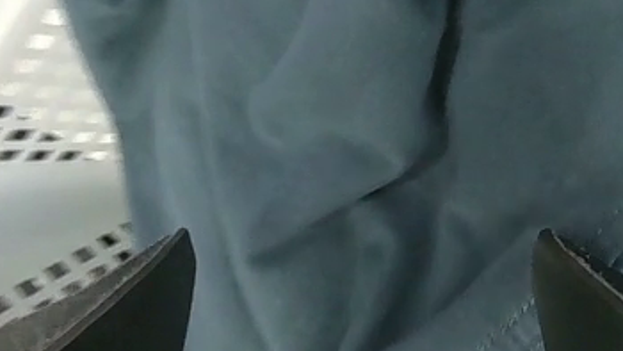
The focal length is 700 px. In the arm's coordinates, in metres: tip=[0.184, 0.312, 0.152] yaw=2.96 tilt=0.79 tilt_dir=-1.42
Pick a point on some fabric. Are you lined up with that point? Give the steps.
Fabric: at (431, 11)
Going straight down, the gripper lands at: (390, 228)
Error right in the picture ≈ 0.014 m
Error up in the picture ≈ 0.050 m
Picture right, in the arm's axes = (cos(yaw), sin(yaw)) = (cos(2.96), sin(2.96)) = (-0.984, 0.181)
Picture up, in the arm's axes = (-sin(yaw), cos(yaw)) = (-0.181, -0.984)
Move = error right * picture right + error up * picture up = 0.014 * (-0.984, 0.181) + 0.050 * (-0.181, -0.984) = (-0.023, -0.047) m
New position = tip + move = (0.184, 0.312) + (-0.023, -0.047) = (0.161, 0.265) m
Length of the move = sqrt((-0.023)^2 + (-0.047)^2) = 0.052 m
Lined up (within 0.02 m)? 0.052 >= 0.02, so no
